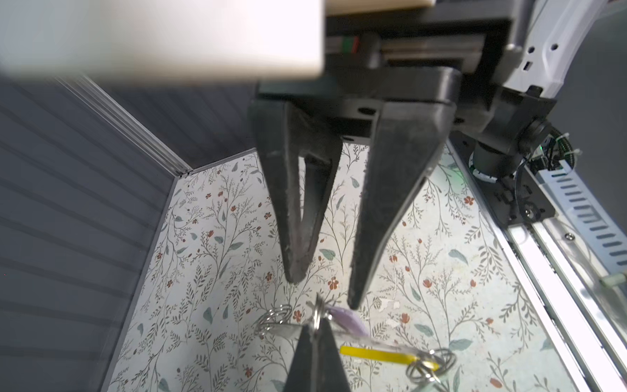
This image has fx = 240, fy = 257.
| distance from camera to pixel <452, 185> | 0.405 m |
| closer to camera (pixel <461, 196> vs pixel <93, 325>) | pixel <461, 196> |
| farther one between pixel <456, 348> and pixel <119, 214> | pixel <119, 214> |
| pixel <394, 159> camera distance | 0.076 m |
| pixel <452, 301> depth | 0.322 m |
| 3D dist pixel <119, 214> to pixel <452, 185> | 0.736 m |
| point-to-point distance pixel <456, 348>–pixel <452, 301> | 0.053 m |
